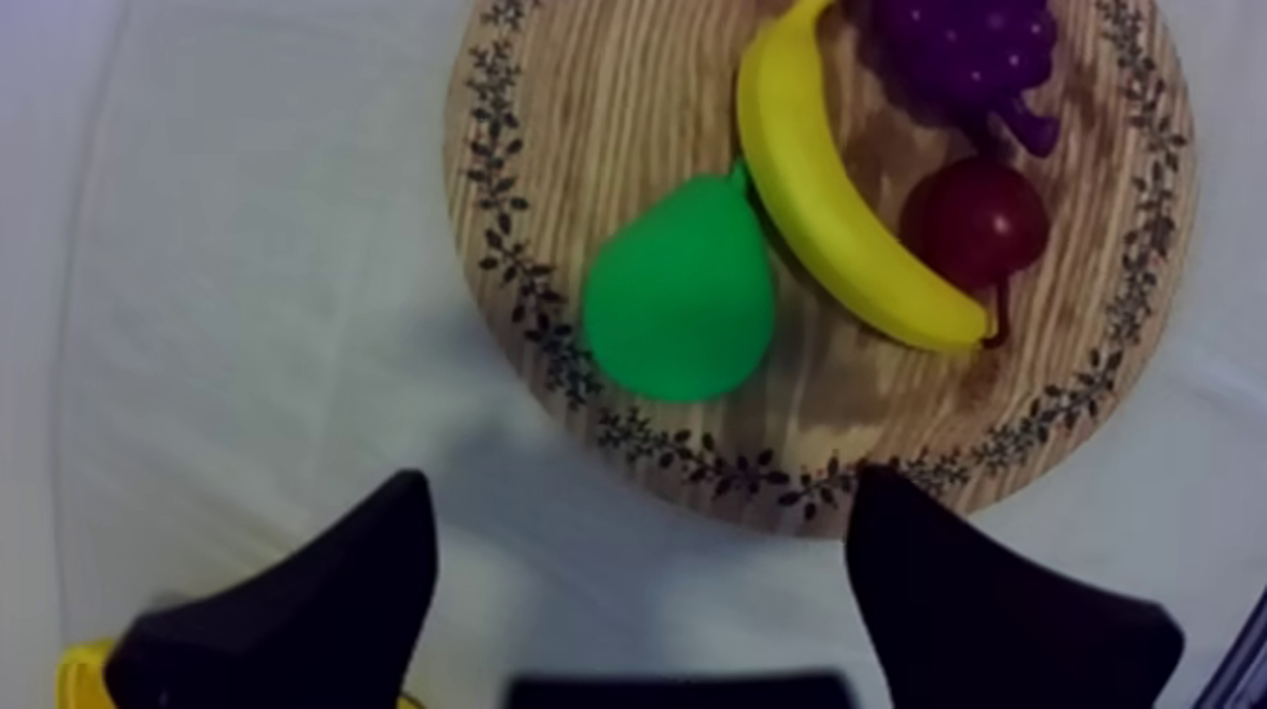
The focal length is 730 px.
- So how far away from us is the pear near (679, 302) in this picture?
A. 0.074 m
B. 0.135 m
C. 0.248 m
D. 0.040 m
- C
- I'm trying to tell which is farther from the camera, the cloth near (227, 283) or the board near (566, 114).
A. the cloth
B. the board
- A
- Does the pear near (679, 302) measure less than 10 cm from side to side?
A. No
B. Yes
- B
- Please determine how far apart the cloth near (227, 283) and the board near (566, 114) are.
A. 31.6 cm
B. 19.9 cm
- B
